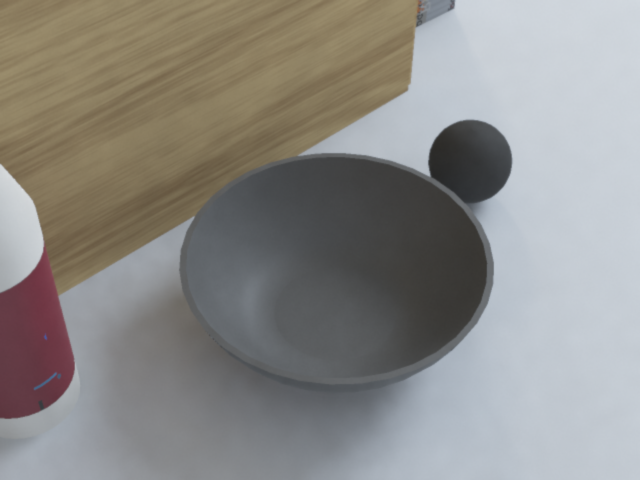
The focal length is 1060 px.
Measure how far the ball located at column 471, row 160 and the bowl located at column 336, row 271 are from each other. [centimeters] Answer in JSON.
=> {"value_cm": 8.6}
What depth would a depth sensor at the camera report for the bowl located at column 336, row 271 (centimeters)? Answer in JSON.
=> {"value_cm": 51.3}
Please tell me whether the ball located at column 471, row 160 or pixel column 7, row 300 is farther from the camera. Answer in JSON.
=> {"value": "ball located at column 471, row 160"}
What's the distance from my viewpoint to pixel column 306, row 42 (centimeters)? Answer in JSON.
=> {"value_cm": 52.9}
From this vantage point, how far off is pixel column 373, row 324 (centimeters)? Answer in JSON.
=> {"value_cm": 49.0}
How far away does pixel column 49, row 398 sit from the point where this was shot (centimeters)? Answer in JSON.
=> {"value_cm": 44.1}
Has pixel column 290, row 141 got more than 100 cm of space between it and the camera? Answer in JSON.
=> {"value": false}
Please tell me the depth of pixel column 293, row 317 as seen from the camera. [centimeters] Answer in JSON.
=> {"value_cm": 49.3}
